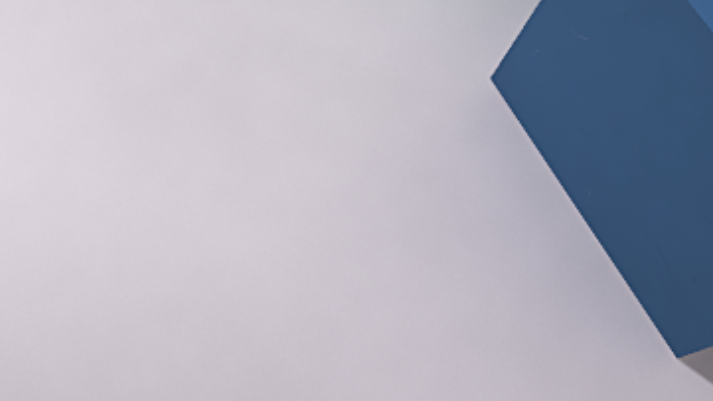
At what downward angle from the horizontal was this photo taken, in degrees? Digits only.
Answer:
67
